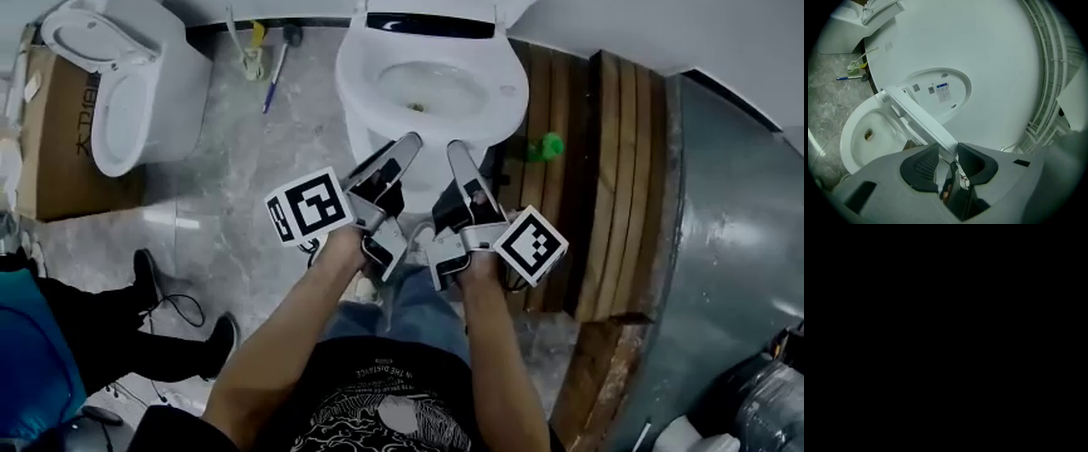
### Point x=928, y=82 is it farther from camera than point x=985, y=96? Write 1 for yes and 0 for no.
0

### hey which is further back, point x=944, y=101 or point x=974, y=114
point x=974, y=114

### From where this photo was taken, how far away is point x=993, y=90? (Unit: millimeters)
558 millimeters

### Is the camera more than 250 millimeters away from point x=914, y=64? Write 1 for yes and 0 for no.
1

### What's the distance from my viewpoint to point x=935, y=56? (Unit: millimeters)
395 millimeters

